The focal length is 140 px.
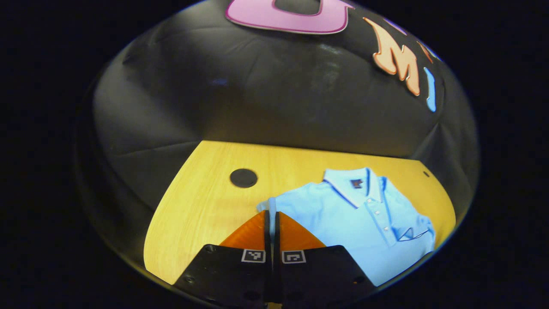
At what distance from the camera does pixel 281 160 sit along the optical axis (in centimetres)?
28.9

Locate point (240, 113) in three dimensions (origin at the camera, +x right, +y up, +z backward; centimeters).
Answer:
(-7.4, 10.8, -27.4)

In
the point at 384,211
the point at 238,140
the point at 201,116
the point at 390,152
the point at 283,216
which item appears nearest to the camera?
the point at 283,216

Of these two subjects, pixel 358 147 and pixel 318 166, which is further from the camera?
pixel 358 147

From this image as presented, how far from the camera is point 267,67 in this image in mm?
212

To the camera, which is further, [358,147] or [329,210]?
[358,147]

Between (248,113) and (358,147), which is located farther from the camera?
(358,147)

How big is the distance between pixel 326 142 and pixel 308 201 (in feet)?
0.650

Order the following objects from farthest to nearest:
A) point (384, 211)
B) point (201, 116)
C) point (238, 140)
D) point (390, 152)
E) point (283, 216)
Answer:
point (390, 152) → point (238, 140) → point (201, 116) → point (384, 211) → point (283, 216)

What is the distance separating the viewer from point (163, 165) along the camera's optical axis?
282mm

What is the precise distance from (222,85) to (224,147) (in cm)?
15.8

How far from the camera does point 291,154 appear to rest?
0.316 m

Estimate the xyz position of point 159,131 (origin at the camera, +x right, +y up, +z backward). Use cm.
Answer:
(-27.6, 7.2, -23.7)

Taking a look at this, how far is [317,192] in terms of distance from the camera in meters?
0.233

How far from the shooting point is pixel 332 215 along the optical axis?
19.2cm

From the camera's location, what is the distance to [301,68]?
215mm

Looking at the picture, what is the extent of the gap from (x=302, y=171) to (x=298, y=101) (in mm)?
167

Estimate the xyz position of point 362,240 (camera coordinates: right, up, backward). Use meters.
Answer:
(0.140, -0.150, -0.146)

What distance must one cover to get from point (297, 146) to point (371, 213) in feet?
0.819

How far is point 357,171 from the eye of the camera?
0.285m

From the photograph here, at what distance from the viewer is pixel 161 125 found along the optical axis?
23.3cm

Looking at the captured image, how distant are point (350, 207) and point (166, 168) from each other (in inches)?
17.66

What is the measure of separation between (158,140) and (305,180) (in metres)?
0.360
